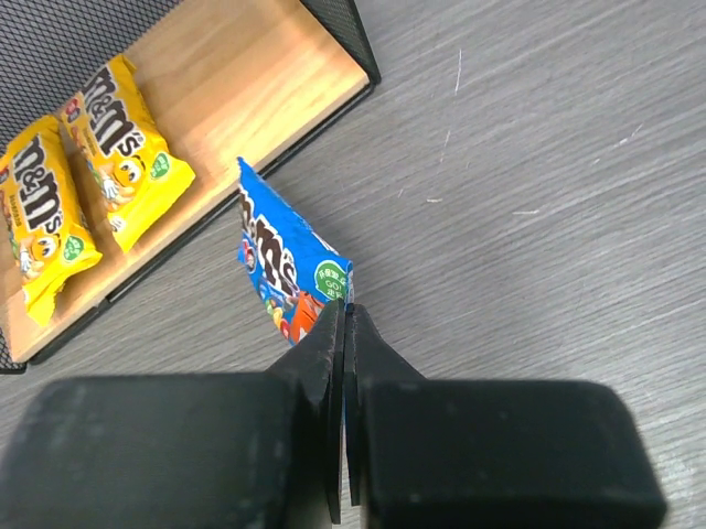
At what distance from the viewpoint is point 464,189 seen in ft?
0.763

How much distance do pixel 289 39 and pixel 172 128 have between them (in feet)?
0.308

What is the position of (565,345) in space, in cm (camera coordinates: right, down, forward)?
(9.9, 3.8, 20.2)

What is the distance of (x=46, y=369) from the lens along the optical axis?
0.921ft

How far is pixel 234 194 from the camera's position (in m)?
0.263

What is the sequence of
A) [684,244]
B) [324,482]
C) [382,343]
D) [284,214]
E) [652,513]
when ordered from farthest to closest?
[684,244]
[284,214]
[382,343]
[324,482]
[652,513]

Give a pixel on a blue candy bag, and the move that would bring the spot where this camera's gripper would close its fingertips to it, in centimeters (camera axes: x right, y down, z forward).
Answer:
(285,268), offset (-2.4, -1.6, 1.9)

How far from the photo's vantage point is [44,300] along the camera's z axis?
0.252m

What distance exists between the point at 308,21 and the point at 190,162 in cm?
11.5

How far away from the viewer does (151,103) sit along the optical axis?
28.8cm

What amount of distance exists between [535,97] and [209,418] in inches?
9.87

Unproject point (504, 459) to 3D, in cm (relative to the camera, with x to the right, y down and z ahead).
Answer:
(1.1, 1.4, 3.1)

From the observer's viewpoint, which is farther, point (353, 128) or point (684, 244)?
point (353, 128)

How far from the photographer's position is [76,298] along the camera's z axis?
267 mm

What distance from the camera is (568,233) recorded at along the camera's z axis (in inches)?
8.40

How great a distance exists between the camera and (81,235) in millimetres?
251

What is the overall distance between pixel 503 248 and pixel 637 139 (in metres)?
0.086

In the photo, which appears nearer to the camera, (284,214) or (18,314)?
(284,214)
